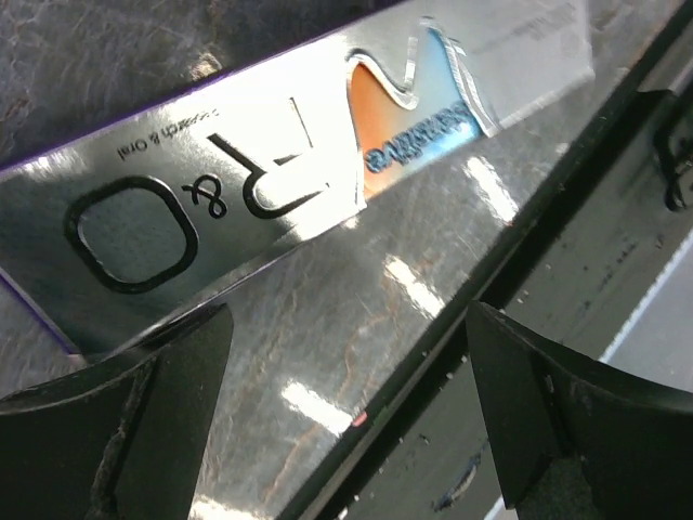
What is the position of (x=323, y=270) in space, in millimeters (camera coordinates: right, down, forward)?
(-12, 3, 169)

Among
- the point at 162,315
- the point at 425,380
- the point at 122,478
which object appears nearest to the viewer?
the point at 122,478

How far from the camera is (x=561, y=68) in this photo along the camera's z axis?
14.4 cm

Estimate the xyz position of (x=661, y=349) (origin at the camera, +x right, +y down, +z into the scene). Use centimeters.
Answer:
(25.5, 7.2, 34.7)

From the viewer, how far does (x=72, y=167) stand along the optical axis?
87 millimetres

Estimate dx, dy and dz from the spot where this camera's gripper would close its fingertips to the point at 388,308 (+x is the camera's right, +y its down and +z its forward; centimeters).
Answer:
(1.8, 0.2, 4.2)

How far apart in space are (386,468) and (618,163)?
217 millimetres

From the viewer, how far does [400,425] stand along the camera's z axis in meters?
0.222

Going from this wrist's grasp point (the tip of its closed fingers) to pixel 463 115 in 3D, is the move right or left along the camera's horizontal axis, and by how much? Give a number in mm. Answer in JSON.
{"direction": "right", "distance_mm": 36}

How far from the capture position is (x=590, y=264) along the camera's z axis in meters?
0.258

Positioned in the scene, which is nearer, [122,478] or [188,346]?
[122,478]

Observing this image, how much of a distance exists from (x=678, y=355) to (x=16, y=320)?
45.9 cm

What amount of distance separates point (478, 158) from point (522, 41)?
63mm

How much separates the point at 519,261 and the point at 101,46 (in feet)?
0.688

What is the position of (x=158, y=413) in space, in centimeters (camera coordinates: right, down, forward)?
(-4.3, 3.4, 9.4)

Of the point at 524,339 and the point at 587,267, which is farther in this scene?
the point at 587,267

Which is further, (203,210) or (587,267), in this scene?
(587,267)

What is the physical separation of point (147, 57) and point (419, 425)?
202 mm

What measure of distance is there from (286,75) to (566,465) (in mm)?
104

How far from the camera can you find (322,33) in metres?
0.142

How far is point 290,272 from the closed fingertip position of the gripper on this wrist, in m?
0.029

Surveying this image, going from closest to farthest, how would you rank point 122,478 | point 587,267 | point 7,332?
point 122,478 < point 7,332 < point 587,267

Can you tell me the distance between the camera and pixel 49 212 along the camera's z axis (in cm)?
8.7

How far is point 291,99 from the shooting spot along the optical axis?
104 millimetres

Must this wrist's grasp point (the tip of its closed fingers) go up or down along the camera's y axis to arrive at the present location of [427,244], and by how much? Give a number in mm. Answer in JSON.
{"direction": "up", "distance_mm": 27}

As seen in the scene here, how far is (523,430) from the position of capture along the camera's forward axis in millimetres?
101

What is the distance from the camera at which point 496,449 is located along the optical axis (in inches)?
4.76
